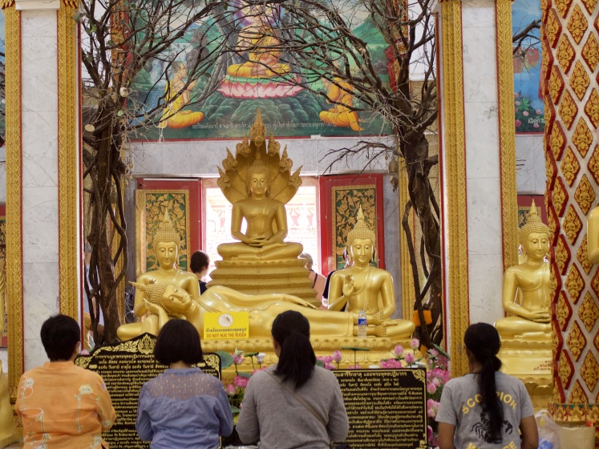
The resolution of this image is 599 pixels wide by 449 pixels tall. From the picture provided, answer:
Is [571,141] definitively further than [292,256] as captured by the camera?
No

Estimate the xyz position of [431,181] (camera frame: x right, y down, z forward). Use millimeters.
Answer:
(1966, -637, 15056)

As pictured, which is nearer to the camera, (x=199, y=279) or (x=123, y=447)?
(x=123, y=447)

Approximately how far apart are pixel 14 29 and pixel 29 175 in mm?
1510

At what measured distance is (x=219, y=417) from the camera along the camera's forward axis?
18.2ft

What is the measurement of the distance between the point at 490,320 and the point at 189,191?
23.0 ft

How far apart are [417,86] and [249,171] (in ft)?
12.6

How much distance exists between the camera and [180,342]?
546cm

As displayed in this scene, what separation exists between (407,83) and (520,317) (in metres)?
3.48

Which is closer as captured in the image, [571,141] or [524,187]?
[571,141]

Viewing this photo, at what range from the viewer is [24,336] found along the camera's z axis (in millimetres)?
9392

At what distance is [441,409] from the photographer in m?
5.57

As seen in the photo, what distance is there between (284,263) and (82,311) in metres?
2.40

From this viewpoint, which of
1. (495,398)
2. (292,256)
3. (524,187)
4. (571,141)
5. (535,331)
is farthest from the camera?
(524,187)

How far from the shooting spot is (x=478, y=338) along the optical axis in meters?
5.48

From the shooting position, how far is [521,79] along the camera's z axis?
51.2 ft

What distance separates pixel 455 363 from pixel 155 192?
282 inches

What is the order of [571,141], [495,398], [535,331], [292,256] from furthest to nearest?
[292,256] > [535,331] > [571,141] > [495,398]

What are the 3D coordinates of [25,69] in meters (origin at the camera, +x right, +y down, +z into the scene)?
(-2.67, -1.51, 9.68)

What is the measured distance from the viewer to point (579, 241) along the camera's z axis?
6.55 m

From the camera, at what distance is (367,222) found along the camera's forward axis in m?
15.5

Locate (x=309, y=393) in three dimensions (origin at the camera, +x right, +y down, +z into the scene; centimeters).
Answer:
(5, 88, 523)

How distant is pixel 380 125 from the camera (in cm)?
1584
